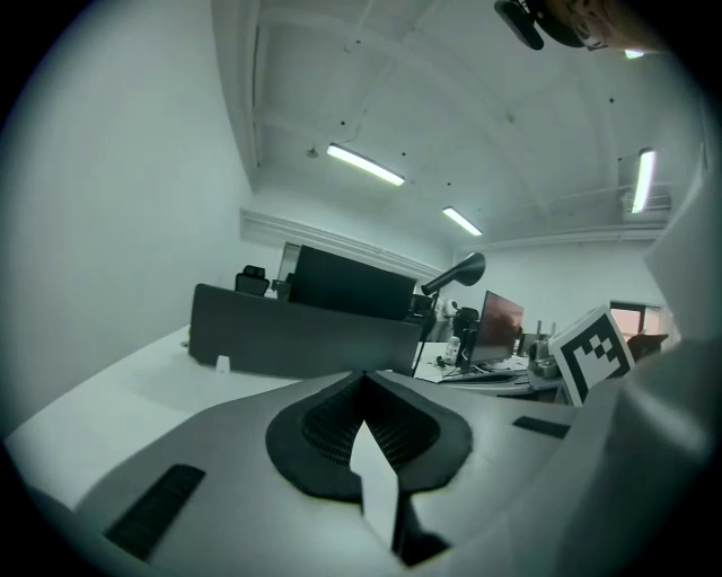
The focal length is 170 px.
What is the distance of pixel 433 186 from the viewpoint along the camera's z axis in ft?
9.482

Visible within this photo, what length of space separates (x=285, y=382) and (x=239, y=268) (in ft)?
10.994

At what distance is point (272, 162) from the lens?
109.52 inches

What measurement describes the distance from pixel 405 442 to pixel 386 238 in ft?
12.736

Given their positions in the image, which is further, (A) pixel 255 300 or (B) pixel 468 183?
(B) pixel 468 183

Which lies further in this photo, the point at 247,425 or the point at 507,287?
the point at 507,287

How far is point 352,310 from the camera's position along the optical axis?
2.433 feet

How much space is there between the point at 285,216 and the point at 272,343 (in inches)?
124.79

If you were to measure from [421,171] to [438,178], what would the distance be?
35.0cm

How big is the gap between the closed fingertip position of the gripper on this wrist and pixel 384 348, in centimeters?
54.6

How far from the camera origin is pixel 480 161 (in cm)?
202.2

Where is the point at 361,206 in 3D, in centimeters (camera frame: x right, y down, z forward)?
(-2.7, -174.6, 348.7)

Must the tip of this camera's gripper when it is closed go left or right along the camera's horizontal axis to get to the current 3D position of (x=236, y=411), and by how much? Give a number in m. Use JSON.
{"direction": "left", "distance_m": 0.060}

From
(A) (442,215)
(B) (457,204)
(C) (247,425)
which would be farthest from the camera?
(A) (442,215)

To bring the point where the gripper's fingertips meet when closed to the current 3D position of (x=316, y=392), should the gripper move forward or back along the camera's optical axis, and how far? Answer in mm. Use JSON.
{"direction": "back", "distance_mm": 34}

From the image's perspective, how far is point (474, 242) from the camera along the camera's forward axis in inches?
154.92

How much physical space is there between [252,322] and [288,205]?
10.655 feet

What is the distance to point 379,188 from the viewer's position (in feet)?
10.788

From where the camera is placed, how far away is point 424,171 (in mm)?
2604

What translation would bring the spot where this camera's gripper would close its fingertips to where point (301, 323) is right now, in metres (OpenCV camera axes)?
(-0.195, 0.060, 0.388)

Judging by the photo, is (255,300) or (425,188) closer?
(255,300)

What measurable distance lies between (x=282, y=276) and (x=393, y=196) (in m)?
2.922

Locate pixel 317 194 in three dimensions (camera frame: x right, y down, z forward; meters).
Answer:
(-0.918, -1.888, 3.149)

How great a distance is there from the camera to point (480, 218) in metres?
3.345

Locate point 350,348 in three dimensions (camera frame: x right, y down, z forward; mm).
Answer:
(-43, 214, 567)

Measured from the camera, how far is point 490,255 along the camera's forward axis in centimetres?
358.2

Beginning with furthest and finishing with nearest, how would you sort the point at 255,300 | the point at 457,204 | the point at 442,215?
the point at 442,215 > the point at 457,204 > the point at 255,300
